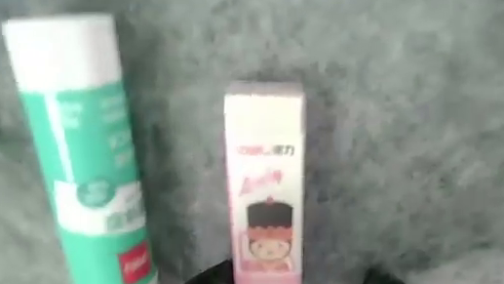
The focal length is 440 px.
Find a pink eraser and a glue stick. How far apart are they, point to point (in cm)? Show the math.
Pink eraser: pixel (264, 218), depth ≈ 10.0 cm
Glue stick: pixel (83, 178), depth ≈ 9.6 cm
Gap across the image ≈ 4.0 cm
Depth gap = 10.0 - 9.6 = 0.4 cm
Total distance = √(gap across the image² + depth gap²) = √(4.0² + 0.4²) = 4.0 cm
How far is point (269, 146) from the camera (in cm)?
9.2
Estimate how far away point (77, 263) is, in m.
0.105
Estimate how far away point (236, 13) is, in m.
0.095
